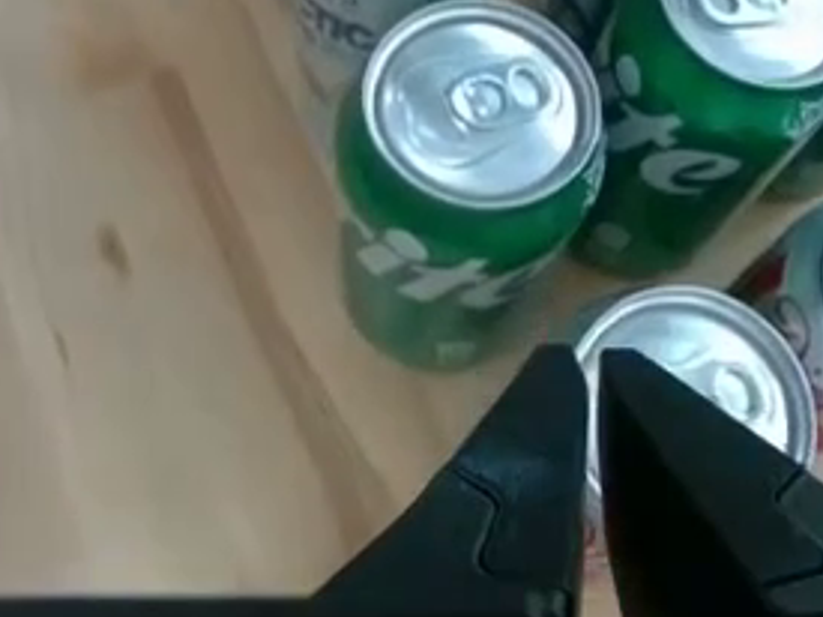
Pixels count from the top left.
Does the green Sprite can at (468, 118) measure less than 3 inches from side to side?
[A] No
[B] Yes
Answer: B
